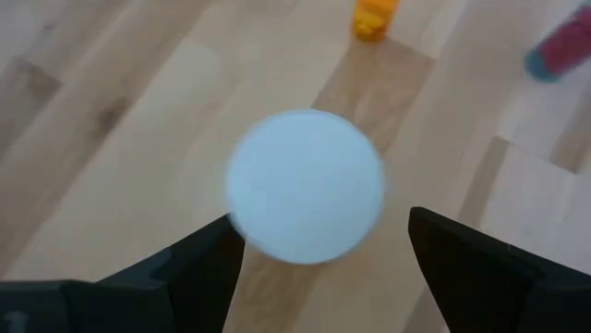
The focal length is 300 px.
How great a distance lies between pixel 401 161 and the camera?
0.150 metres

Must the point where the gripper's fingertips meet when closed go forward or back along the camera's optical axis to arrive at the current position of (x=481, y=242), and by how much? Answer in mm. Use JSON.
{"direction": "back", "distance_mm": 35}

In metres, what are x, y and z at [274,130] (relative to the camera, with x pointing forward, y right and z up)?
(0.086, -0.007, 0.011)

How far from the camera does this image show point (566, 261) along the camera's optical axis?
0.136 metres

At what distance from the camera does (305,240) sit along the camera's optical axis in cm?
7.8

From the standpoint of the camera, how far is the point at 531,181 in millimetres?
145

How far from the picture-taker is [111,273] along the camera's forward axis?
0.140 m

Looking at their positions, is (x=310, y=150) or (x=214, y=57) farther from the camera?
(x=214, y=57)

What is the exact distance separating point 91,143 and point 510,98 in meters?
0.222

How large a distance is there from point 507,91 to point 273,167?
0.475 feet

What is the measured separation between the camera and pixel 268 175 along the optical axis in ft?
0.272

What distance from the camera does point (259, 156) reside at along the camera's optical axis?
8.5 centimetres

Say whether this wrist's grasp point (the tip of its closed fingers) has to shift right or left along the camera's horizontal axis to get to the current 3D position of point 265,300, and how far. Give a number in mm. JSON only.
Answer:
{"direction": "left", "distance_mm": 25}

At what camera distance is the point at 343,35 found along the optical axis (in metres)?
0.168

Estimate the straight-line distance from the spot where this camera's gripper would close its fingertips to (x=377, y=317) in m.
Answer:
0.058

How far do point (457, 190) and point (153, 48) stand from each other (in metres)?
0.181

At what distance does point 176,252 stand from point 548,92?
0.630 ft

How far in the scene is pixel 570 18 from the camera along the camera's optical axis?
0.139 m

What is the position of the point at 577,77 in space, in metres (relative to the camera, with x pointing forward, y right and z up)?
(0.158, 0.149, 0.049)

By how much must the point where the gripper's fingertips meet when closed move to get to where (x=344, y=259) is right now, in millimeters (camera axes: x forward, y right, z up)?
(30, 12, -23)

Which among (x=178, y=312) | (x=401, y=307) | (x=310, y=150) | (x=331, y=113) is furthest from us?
(x=331, y=113)

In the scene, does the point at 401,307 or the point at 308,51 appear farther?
the point at 308,51

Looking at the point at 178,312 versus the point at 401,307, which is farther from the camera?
the point at 401,307

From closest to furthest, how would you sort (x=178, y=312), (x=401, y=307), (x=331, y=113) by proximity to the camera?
(x=178, y=312) → (x=401, y=307) → (x=331, y=113)

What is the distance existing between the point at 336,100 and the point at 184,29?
0.323 ft

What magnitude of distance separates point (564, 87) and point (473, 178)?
74mm

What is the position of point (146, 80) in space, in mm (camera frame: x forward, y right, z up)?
(165, -84, 50)
